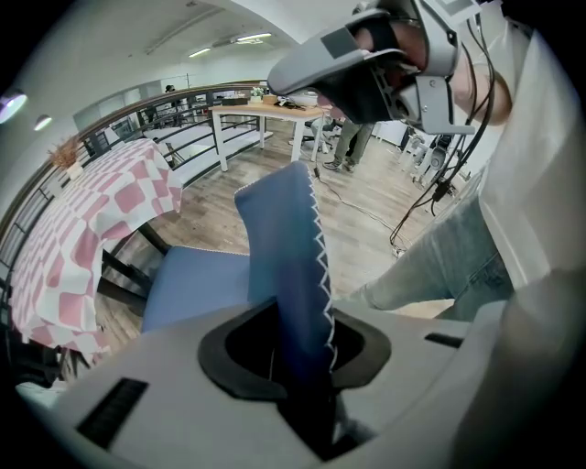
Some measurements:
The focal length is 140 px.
I want to know how far the spot at pixel (211, 217) is from the camera. Measure in centimetres. Round it.

Its depth is about 110 cm.

In this picture, how far from the camera is the spot at pixel (400, 144)? Measure in centimetres. Round it.

It's about 362 cm away.

Find the distance between the spot at pixel (226, 251) and the camera. Measure in centimetres. Round it.

About 94 cm.

